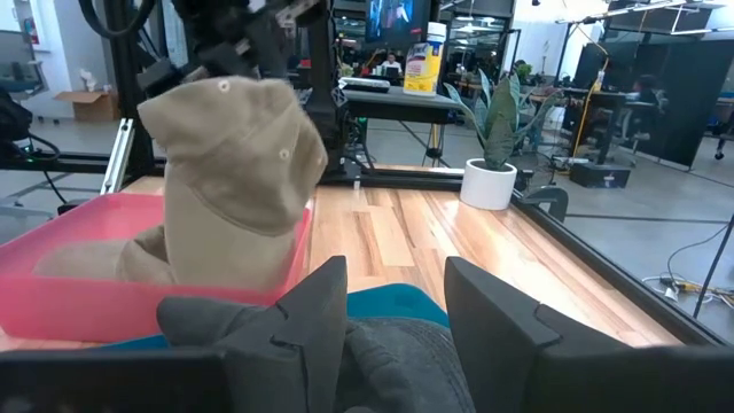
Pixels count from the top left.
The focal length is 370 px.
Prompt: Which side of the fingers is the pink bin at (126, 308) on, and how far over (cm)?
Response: 20.1cm left

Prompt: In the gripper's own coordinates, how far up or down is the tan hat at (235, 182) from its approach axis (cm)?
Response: 2.3cm down

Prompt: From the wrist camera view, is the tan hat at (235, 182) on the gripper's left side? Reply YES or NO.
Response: YES

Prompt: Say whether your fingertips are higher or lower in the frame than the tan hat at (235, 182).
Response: lower

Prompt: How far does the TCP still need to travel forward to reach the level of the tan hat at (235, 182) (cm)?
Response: 16.6cm

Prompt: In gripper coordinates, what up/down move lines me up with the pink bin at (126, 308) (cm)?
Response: 12.3cm down

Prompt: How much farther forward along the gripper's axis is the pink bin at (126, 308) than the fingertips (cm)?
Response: 15.2cm

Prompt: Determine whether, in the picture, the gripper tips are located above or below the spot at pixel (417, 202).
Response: below

